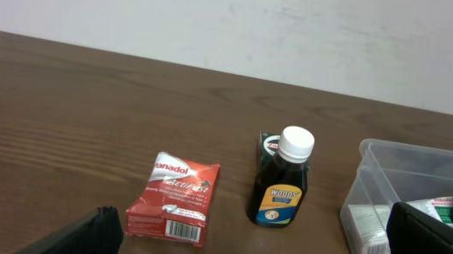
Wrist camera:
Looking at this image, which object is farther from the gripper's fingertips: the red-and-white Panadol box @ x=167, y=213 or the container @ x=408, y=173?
The container
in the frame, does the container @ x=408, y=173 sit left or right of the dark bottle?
Right
